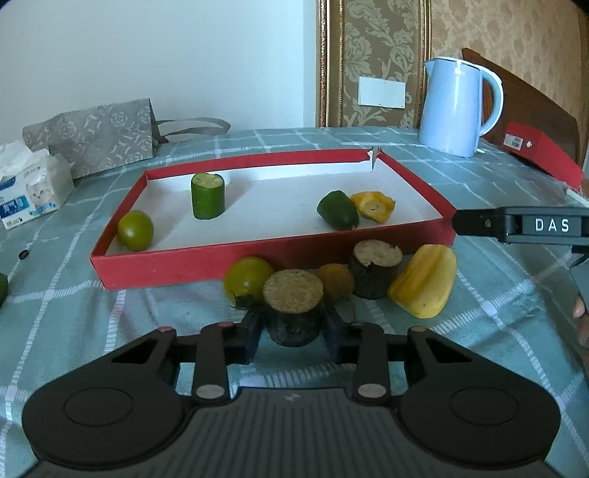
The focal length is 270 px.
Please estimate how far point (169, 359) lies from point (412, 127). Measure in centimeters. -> 96.9
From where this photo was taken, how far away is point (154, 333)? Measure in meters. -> 0.088
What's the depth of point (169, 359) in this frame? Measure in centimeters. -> 7.8
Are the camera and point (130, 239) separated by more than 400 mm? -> no
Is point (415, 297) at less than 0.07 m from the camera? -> no
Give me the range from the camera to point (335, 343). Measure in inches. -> 3.9
